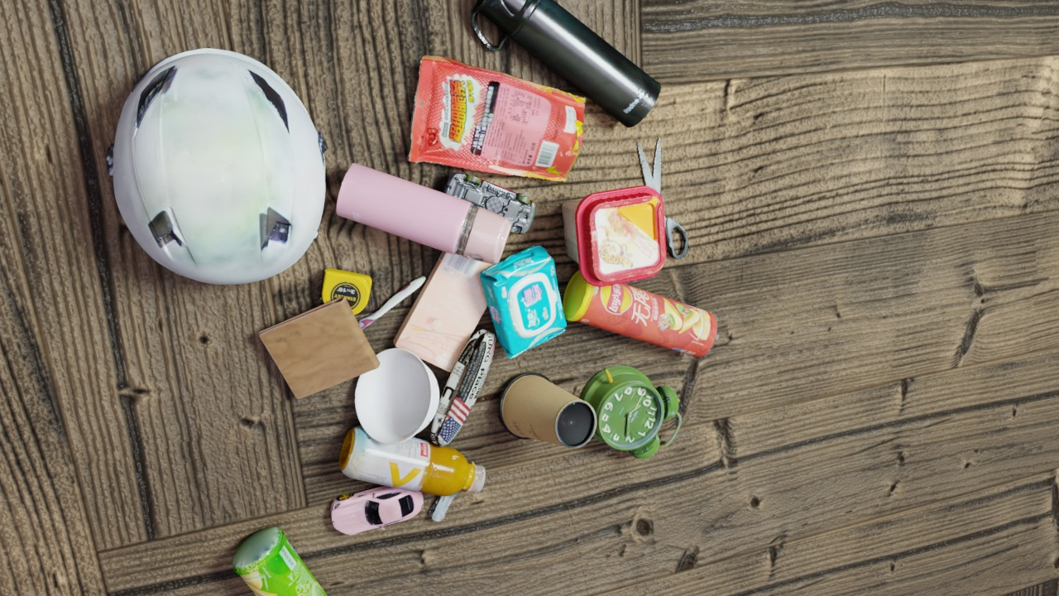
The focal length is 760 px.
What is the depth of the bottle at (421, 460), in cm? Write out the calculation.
Opposite edges: (340, 449), (486, 477)
Real size parallel to the image plane: about 19.3 cm
Size in the image = sqrt((486 - 340)^2 + (477 - 449)^2) = 149 px
Depth = focal length * real size / size in the image = 760 * 19.3 / 149 = 98.4 cm
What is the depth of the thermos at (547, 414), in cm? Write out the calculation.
Opposite edges: (499, 401), (597, 420)
Real size parallel to the image plane: about 13.0 cm
Size in the image = sqrt((597 - 499)^2 + (420 - 401)^2) = 100 px
Depth = focal length * real size / size in the image = 760 * 13.0 / 100 = 98.8 cm
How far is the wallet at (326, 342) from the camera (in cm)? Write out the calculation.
Opposite edges: (276, 366), (361, 329)
Real size parallel to the image plane: about 11.3 cm
Size in the image = sqrt((361 - 276)^2 + (366 - 329)^2) = 93 px
Depth = focal length * real size / size in the image = 760 * 11.3 / 93 = 92.3 cm
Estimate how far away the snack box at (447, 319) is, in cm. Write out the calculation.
Opposite edges: (478, 260), (424, 361)
Real size parallel to the image plane: about 14.7 cm
Size in the image = sqrt((478 - 424)^2 + (361 - 260)^2) = 115 px
Depth = focal length * real size / size in the image = 760 * 14.7 / 115 = 97.1 cm
